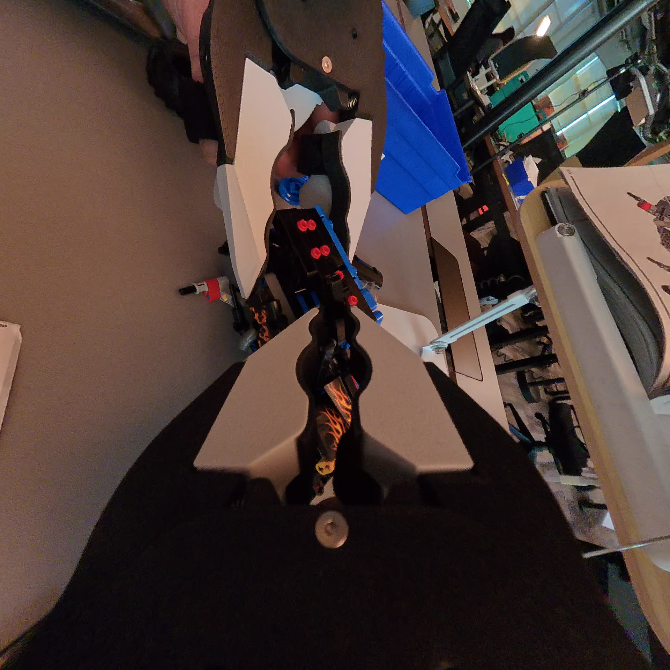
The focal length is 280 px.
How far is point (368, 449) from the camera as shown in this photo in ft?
0.23

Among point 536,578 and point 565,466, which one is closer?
point 536,578

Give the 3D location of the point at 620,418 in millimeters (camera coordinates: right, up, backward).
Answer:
(162, -47, -160)

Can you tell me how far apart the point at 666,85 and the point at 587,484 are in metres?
7.62

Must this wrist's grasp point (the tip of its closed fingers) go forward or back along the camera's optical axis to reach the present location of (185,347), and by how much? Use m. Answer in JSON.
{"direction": "forward", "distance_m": 0.025}

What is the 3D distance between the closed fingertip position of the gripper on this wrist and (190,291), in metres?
0.10

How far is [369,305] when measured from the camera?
166 mm

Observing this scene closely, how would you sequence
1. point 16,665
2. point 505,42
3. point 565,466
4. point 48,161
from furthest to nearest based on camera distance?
point 505,42, point 565,466, point 48,161, point 16,665

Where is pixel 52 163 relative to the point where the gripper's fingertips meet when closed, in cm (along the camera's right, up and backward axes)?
(-16.2, 8.3, -0.8)

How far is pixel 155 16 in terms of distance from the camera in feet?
0.74

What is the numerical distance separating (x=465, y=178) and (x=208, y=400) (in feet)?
1.49

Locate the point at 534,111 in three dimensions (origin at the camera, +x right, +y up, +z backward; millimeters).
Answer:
(1464, 1646, -2067)

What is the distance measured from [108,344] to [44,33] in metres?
0.21

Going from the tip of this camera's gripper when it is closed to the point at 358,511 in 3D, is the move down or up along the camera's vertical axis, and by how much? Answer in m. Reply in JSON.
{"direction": "down", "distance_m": 0.048}

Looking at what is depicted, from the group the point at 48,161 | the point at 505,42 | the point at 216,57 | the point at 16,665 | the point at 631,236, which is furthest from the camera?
the point at 505,42

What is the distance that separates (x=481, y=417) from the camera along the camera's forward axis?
0.08 m

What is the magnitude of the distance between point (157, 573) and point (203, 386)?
0.14 meters

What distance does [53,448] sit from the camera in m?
0.13

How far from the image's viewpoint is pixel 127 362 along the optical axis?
0.15 metres

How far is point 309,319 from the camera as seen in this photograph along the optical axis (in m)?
0.12

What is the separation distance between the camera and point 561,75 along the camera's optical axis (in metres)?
0.71

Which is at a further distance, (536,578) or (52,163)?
(52,163)

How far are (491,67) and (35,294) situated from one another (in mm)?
3364

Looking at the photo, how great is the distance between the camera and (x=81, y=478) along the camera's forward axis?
0.427 ft

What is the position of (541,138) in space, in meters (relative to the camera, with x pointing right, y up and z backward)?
(1.716, 1.629, -2.333)

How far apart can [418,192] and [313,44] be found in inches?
13.05

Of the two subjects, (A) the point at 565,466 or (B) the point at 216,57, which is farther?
(A) the point at 565,466
